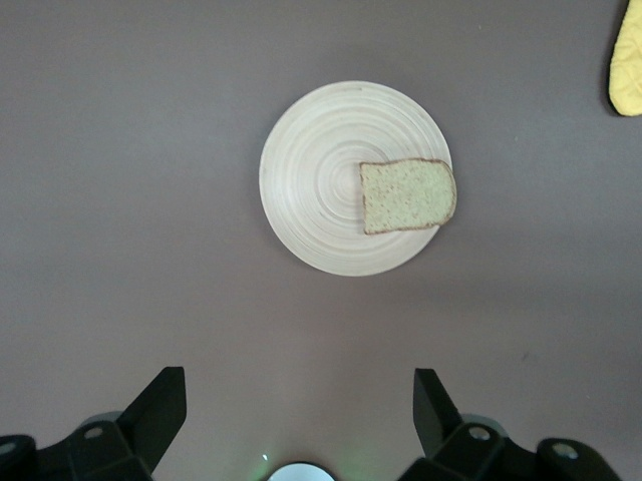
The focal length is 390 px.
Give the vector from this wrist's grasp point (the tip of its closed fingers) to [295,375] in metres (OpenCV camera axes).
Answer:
(-0.042, 0.177, 0.548)

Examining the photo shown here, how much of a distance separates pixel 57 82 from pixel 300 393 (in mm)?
679

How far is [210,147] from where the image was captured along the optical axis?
649mm

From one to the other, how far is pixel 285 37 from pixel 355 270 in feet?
1.280

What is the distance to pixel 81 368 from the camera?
2.395 ft

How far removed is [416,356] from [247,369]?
30.9 centimetres

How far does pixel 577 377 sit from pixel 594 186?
1.101 ft

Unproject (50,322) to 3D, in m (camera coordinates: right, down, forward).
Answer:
(-0.509, 0.144, 0.717)

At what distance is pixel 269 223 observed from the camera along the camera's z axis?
0.669 m

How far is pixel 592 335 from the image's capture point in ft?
2.200

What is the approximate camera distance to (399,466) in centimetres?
73.4

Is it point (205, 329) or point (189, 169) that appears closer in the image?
point (189, 169)

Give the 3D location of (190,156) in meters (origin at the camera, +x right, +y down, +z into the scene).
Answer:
(-0.226, -0.149, 0.653)

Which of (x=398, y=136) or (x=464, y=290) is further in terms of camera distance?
(x=464, y=290)

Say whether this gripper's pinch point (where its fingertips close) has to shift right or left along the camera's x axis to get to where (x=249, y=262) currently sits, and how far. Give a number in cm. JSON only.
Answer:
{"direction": "left", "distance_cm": 12.1}

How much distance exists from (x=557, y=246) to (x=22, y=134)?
3.035 feet

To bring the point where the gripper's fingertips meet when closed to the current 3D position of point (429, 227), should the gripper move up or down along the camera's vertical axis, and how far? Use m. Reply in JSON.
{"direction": "up", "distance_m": 0.089}

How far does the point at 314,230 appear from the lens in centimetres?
65.1

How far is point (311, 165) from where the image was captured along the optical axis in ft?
2.079

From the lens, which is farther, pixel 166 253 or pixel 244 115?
pixel 166 253

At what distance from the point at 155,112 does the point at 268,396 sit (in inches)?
21.17

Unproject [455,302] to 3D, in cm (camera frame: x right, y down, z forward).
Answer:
(22.9, 10.0, 67.4)

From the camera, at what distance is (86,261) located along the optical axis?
0.692m

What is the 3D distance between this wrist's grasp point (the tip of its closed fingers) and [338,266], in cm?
48.7

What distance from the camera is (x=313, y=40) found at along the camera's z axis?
614mm
